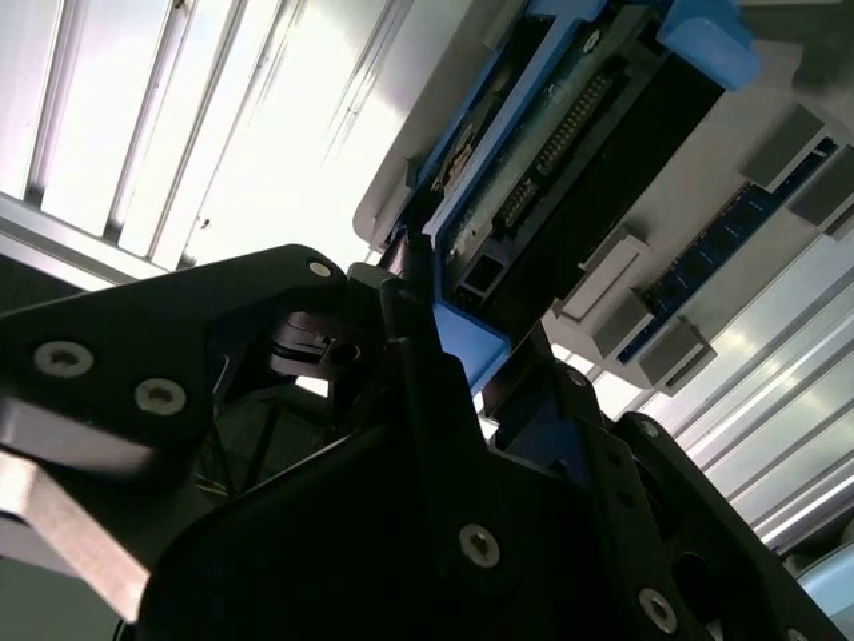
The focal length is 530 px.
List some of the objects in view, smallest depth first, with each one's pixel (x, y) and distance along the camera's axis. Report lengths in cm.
1. light blue plastic object: [710, 35], 8.8 cm
2. light blue plastic object: [481, 350], 12.2 cm

